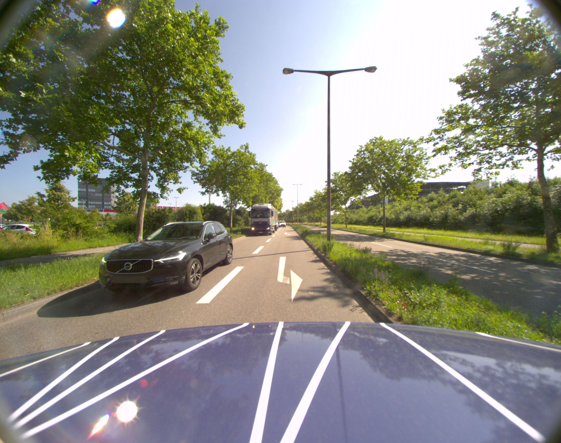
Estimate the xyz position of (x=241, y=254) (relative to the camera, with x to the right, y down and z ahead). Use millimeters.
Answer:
(-2160, 1648, 10566)

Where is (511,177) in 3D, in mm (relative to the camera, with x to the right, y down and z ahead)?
(30343, -6060, 25970)

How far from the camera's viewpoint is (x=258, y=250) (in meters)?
11.7

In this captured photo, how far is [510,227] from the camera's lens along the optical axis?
1877 centimetres

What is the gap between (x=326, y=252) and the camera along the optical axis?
7596mm

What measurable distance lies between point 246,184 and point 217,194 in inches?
154

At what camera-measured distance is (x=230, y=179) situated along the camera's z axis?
846 inches

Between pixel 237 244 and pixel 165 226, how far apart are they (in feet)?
41.9

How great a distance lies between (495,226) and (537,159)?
15.8 metres

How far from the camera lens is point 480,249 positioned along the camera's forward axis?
10.1 meters

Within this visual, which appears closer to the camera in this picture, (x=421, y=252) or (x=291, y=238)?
(x=421, y=252)

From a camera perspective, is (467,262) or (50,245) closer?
(467,262)

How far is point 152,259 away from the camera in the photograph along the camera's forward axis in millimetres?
4035

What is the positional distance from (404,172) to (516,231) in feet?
35.9

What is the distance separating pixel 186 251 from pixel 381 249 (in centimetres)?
1104

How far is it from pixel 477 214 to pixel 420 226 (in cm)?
1035

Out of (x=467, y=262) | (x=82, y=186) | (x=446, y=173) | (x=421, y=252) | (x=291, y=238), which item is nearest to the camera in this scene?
(x=467, y=262)

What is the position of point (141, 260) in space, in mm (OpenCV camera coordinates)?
(-2743, 728, 3850)

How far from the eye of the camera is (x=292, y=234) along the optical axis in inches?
981

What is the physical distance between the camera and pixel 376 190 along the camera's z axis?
24.3 meters

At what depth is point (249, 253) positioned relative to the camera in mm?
11053

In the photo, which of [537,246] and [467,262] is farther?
[537,246]

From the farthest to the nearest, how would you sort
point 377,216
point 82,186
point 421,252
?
point 377,216
point 421,252
point 82,186
